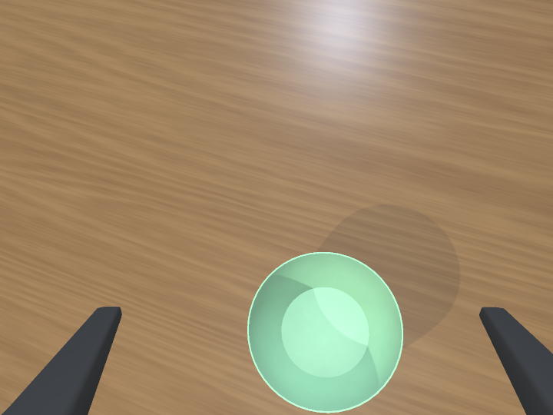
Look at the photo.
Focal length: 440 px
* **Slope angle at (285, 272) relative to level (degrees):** 75 degrees
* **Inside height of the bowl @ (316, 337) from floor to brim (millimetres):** 45 mm
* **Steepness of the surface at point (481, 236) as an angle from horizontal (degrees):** 0 degrees
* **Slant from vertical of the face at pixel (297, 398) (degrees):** 14 degrees
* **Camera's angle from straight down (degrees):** 20 degrees
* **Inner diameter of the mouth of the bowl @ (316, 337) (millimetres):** 107 mm
